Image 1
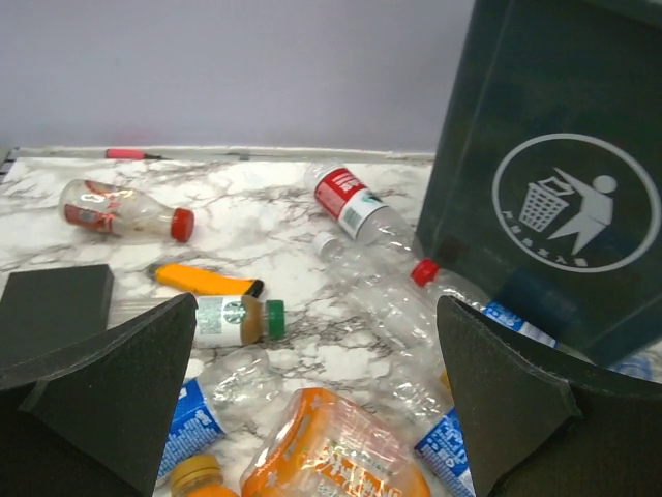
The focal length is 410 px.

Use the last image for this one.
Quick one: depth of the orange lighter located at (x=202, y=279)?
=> roughly 46.7 centimetres
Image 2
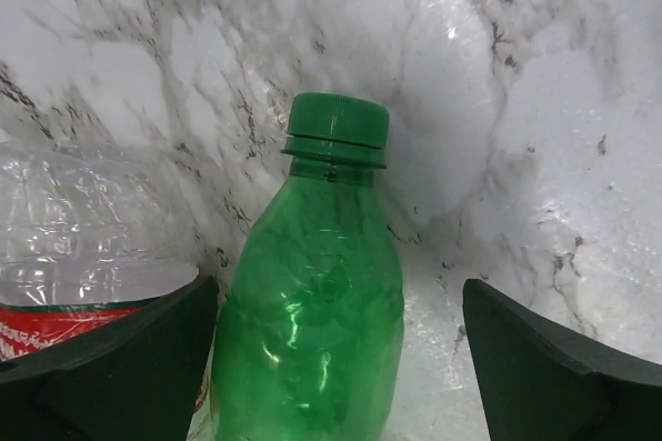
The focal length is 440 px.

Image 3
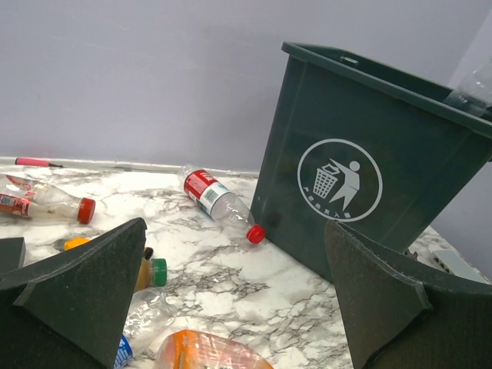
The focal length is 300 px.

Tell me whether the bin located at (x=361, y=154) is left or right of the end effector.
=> right
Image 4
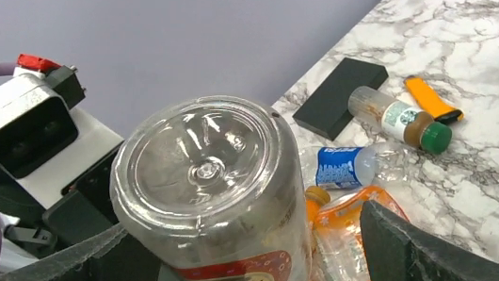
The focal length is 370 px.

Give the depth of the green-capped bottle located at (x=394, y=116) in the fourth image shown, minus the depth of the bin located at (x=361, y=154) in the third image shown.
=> 11.6 centimetres
